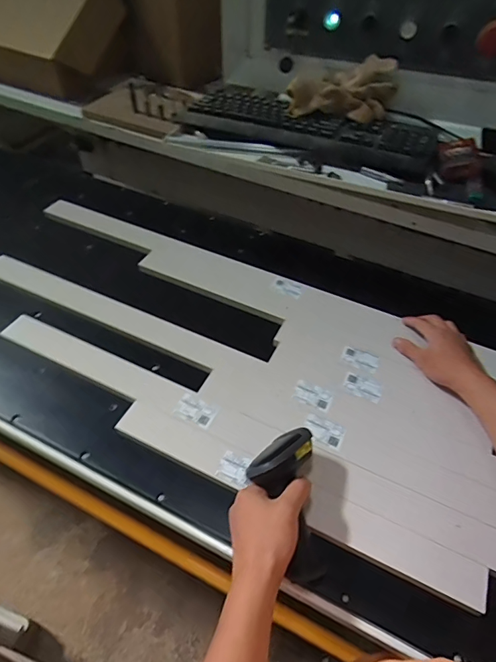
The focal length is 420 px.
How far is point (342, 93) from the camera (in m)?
0.693
